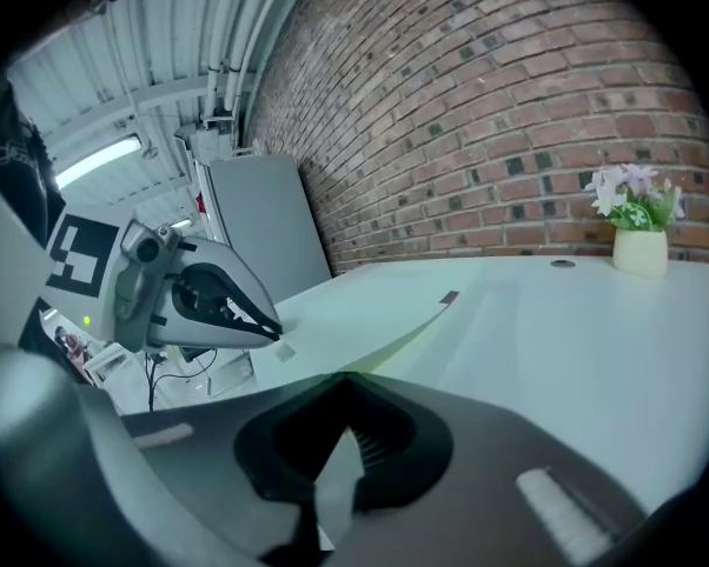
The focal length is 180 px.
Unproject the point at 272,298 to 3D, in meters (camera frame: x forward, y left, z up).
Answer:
(0.901, 0.443, -0.080)

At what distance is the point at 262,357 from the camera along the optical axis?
0.298 meters

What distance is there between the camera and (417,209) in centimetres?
59.7

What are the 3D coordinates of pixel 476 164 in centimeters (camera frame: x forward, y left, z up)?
(39.2, -34.5, 33.3)

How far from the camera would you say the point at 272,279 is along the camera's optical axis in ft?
2.945

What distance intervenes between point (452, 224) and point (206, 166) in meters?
1.149

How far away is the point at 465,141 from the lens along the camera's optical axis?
381mm

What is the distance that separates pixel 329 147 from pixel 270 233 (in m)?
0.549

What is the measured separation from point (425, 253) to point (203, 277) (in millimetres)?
664

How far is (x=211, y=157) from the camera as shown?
64.74 inches

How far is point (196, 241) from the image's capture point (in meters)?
0.114

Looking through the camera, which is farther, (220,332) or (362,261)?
(362,261)

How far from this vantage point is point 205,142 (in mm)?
1364

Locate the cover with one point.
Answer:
[370, 320]

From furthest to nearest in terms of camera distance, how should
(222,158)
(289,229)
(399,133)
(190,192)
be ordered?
(190,192) > (222,158) > (289,229) > (399,133)

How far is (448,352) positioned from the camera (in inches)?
7.54

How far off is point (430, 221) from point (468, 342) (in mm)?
497

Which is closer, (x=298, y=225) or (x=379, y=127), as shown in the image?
(x=379, y=127)
